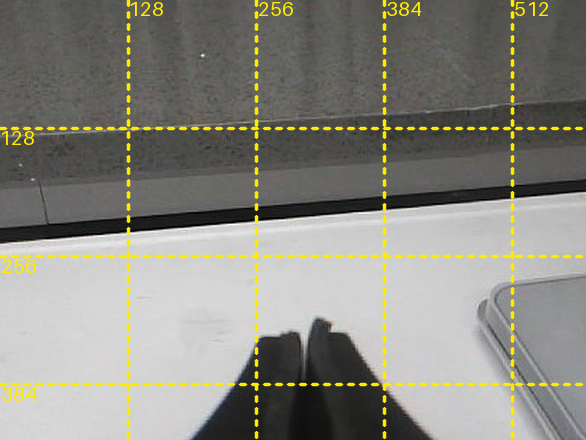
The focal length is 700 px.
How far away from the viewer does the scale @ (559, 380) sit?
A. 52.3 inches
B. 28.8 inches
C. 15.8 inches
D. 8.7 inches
C
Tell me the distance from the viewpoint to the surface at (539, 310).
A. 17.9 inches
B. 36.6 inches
A
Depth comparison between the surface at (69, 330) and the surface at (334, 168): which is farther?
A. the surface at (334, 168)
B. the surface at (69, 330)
A
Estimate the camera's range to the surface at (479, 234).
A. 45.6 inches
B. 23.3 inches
B
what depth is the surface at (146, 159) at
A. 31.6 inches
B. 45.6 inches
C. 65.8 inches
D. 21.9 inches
D
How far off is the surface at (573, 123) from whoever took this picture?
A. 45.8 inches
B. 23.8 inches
B
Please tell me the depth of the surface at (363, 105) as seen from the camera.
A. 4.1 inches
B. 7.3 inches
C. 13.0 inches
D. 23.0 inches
D
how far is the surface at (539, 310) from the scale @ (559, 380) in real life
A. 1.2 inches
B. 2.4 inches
B
